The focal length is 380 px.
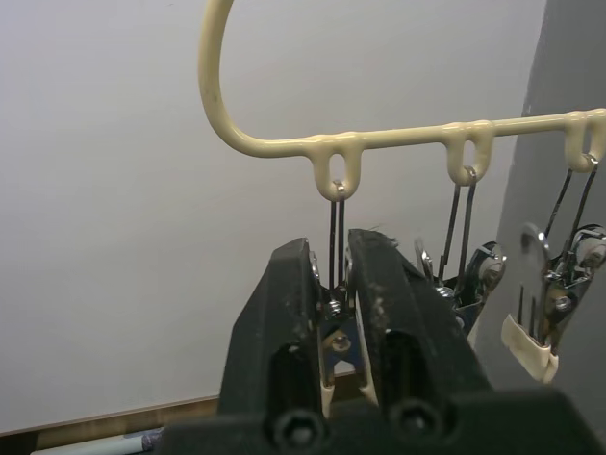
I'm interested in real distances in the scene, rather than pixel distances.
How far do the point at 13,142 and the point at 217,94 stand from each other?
0.734 meters

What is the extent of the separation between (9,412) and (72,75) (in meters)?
0.783

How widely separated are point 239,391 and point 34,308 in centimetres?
92.9

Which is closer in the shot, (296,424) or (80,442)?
(296,424)

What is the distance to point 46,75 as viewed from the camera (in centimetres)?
64.3

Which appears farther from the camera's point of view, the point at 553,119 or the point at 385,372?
the point at 553,119

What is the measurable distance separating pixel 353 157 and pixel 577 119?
95 mm

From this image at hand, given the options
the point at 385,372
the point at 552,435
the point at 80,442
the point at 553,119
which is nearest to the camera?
the point at 552,435

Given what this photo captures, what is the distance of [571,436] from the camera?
0.150ft

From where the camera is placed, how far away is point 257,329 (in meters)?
0.071

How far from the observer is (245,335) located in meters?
0.071

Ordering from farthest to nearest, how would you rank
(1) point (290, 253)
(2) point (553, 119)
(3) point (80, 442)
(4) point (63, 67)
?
(3) point (80, 442) → (4) point (63, 67) → (2) point (553, 119) → (1) point (290, 253)

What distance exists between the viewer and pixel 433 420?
0.168ft

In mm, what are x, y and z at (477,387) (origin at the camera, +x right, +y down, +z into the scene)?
(28, 25, 59)

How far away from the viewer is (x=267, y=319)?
72 millimetres

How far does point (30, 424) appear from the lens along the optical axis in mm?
902

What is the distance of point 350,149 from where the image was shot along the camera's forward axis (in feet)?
0.414

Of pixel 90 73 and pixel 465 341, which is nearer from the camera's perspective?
pixel 465 341

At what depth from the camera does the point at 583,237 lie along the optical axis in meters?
0.193

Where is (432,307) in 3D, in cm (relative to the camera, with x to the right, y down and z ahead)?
(2.5, 1.5, 7.2)

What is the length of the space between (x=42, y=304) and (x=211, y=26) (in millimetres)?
897

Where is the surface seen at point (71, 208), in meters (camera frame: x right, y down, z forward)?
(-0.448, -0.037, 0.731)

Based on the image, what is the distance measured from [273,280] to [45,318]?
92.7 centimetres
